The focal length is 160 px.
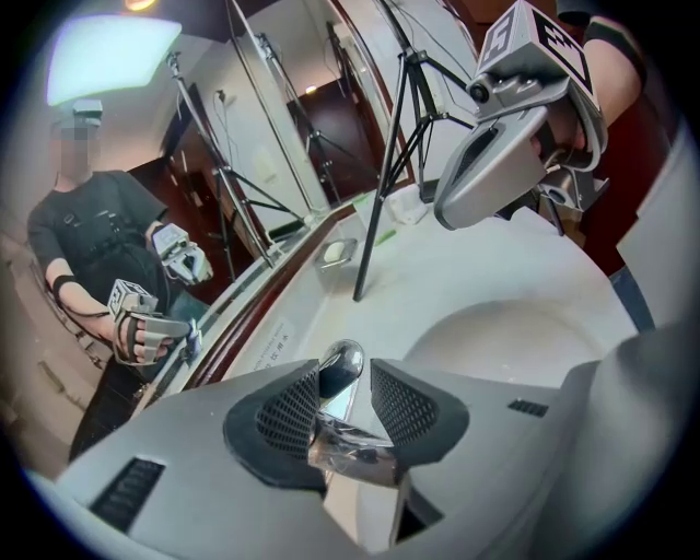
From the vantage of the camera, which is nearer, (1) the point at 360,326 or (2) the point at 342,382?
(2) the point at 342,382

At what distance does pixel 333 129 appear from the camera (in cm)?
56.5

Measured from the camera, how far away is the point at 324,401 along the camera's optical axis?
0.332 ft

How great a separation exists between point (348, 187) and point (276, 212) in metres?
0.420

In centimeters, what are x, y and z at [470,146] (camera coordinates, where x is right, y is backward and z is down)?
(10.4, -9.7, -11.1)

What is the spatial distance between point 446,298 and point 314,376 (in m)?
0.251

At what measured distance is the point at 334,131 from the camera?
0.570m

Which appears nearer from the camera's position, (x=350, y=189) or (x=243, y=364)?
(x=243, y=364)

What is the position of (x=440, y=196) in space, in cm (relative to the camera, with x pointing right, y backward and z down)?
(6.5, -10.0, -5.7)

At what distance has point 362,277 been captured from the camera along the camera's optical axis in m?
0.308

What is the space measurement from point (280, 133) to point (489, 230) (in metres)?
0.887

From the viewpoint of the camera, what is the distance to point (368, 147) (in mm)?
608

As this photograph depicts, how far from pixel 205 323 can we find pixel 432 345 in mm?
719

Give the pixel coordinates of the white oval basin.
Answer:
[525, 340]

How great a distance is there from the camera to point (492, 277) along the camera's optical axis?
0.813 feet

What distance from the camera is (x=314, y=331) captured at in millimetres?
299

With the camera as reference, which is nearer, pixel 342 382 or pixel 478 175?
pixel 478 175

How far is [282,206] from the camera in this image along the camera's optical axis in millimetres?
641
